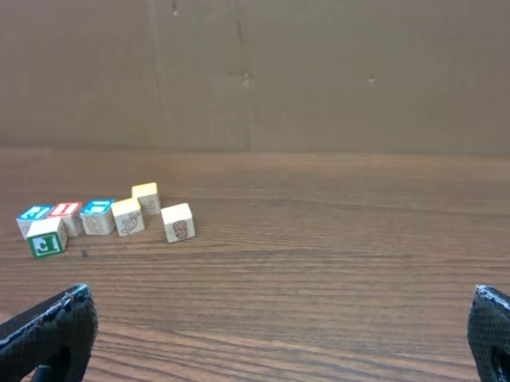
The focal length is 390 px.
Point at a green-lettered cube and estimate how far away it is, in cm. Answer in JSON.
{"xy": [48, 238], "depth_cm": 41.6}
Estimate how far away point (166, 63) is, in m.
0.622
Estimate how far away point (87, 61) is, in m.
0.647
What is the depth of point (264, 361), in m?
0.292
